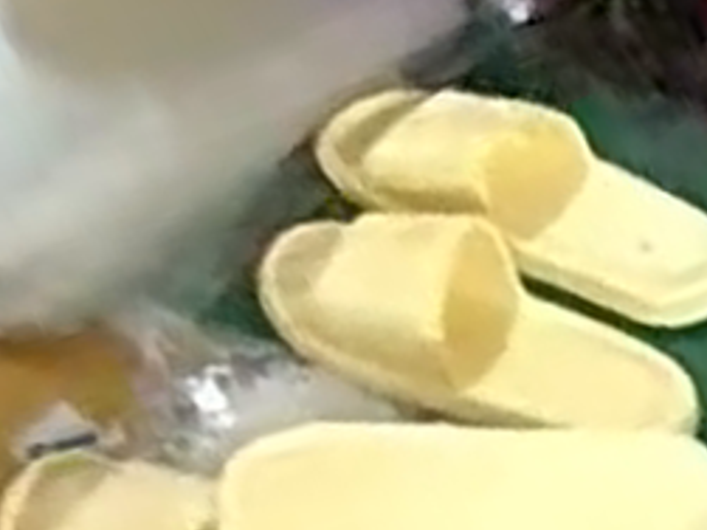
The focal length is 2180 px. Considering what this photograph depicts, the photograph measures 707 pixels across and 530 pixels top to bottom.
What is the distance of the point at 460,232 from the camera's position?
1134 millimetres

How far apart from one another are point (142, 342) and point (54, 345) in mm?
45

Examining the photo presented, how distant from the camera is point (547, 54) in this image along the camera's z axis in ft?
4.306

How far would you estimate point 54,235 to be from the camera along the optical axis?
1.290 meters

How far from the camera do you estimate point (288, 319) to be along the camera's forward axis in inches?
44.93

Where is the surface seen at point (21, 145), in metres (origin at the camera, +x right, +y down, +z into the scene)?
(-0.194, -0.070, 1.271)

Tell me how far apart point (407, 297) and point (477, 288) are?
0.131ft

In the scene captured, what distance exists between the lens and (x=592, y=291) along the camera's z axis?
119.5cm

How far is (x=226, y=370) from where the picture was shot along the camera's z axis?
43.64 inches

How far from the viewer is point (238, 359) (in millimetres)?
1113

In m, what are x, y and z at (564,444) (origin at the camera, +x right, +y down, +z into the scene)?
(0.097, 0.082, 1.003)

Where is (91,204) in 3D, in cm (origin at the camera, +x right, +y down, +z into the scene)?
(-15.4, -3.6, 128.2)

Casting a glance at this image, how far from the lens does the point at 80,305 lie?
1140 mm

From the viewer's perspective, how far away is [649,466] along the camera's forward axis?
100.8cm
